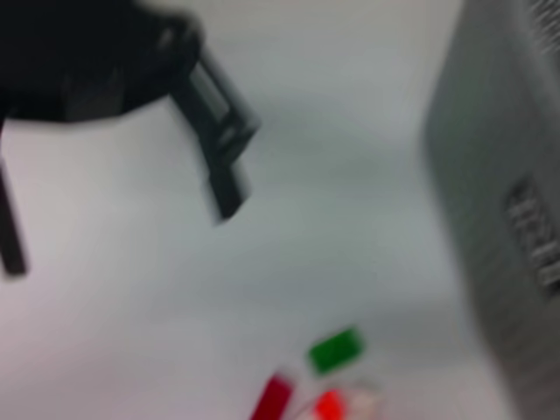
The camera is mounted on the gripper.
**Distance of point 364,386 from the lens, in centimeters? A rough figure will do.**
It's roughly 33cm from the lens.

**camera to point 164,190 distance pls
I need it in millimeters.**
Around 399mm.

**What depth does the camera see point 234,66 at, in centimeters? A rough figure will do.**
Maybe 46cm.

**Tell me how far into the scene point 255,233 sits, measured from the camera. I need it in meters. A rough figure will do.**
Roughly 0.38m from the viewpoint.

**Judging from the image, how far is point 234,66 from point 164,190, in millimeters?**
About 135mm apart.

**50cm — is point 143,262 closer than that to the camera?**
Yes.

